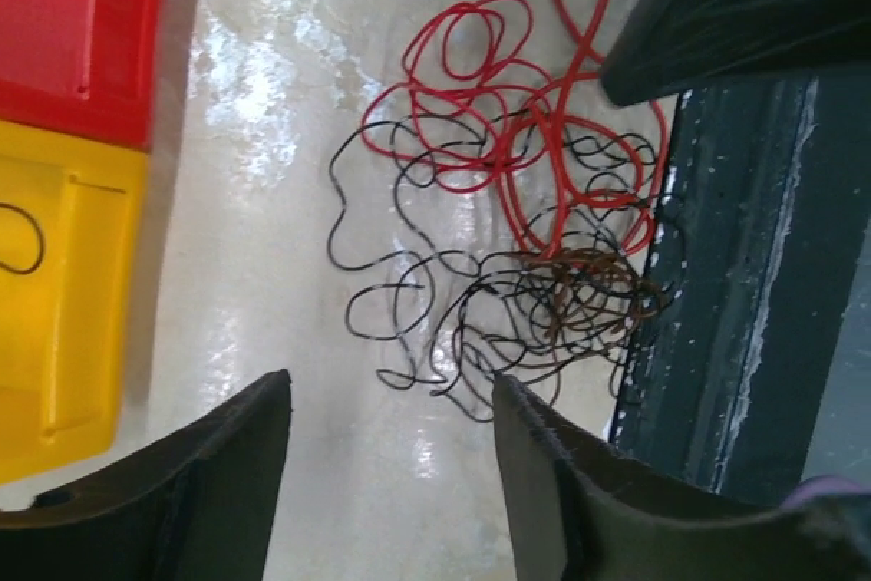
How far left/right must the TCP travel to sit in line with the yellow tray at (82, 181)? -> left by 107 mm
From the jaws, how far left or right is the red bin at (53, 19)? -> left by 136 mm
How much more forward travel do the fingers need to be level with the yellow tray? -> 75 mm
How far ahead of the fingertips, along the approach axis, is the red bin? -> 146 mm
